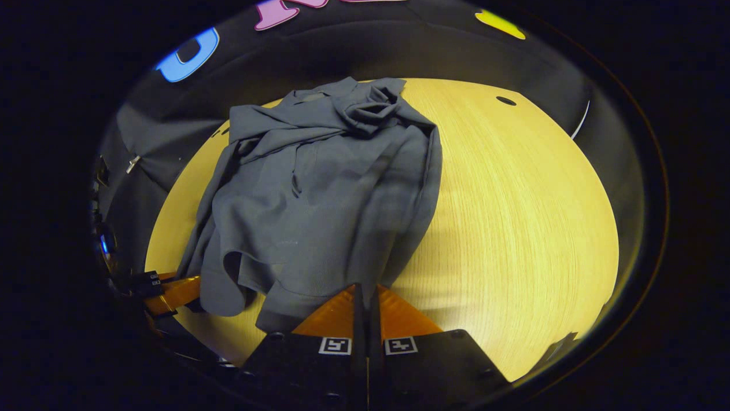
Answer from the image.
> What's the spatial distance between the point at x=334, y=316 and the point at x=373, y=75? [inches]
About 23.2in.
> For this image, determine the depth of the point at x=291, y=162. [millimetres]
About 228mm.
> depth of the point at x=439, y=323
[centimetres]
About 11.5cm.
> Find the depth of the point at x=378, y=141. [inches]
About 9.2in.
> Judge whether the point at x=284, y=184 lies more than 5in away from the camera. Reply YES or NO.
YES.
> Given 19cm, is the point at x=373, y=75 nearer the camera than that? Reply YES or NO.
NO.
